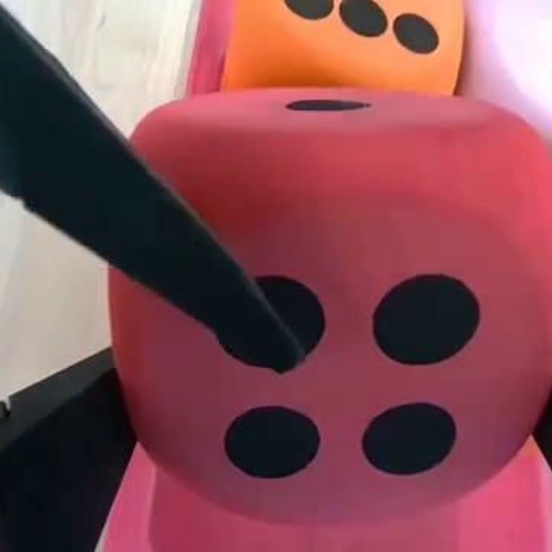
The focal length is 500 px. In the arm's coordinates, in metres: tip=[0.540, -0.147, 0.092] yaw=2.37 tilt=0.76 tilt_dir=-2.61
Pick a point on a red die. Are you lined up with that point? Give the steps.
Red die: at (331, 292)
Spot straight below the gripper: (336, 360)
Error right in the image ≈ -0.013 m
Error up in the image ≈ 0.002 m
Image right, in the arm's axes = (cos(yaw), sin(yaw)) = (cos(2.37), sin(2.37)) = (-0.717, 0.697)
Image up, in the arm's axes = (-sin(yaw), cos(yaw)) = (-0.697, -0.717)
Move = error right × image right + error up × image up = -0.013 × (-0.717, 0.697) + 0.002 × (-0.697, -0.717) = (0.008, -0.010) m
Goal = tip + move = (0.540, -0.147) + (0.008, -0.010) = (0.548, -0.157) m
Length of the move = √(0.008² + (-0.010)²) = 0.013 m
Lined up (within 0.02 m)? 0.013 < 0.02, so yes
